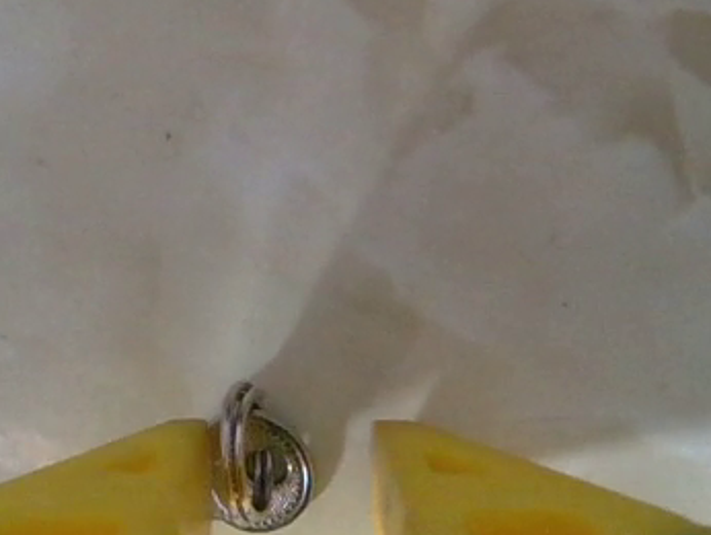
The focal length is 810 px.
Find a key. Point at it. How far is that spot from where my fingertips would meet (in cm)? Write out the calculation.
Where the fingertips would meet: pixel (293, 460), depth ≈ 9.3 cm
Key: pixel (262, 466), depth ≈ 9.5 cm
Ahead = object depth - fingertip depth = 9.5 - 9.3 = 0.2 cm
Right of the fingertips ≈ -0.4 cm
Down from the fingertips ≈ 0.1 cm
Total distance = sqrt(ahead^2 + right^2 + down^2) = sqrt(0.2^2 + (-0.4)^2 + 0.1^2) = 0.5 cm
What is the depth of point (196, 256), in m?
0.096
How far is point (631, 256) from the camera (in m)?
0.092
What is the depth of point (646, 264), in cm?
9.2
